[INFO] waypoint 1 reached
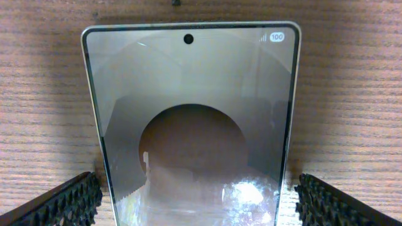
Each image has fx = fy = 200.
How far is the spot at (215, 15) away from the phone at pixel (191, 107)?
1.4 inches

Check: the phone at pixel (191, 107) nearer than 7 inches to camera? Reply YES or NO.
YES

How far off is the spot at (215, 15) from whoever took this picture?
3.0 inches

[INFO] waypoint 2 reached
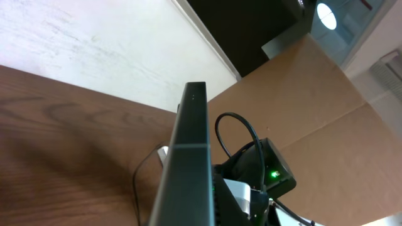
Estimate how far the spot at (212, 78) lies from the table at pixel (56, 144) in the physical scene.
26.2 inches

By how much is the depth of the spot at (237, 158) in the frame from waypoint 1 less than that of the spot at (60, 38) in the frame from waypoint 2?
13.5 inches

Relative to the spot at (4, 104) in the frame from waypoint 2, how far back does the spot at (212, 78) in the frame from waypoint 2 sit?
22.0 inches

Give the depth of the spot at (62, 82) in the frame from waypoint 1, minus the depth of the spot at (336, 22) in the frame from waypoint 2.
-105.0 inches

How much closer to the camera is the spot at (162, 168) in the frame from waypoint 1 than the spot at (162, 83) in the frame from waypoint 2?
27.4 inches

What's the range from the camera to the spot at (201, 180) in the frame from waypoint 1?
3.6 inches

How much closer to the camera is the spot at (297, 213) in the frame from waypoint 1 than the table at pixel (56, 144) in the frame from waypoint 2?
12.8 inches

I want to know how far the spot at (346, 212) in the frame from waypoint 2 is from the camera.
31.6 inches

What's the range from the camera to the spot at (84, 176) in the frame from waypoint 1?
3.4 inches

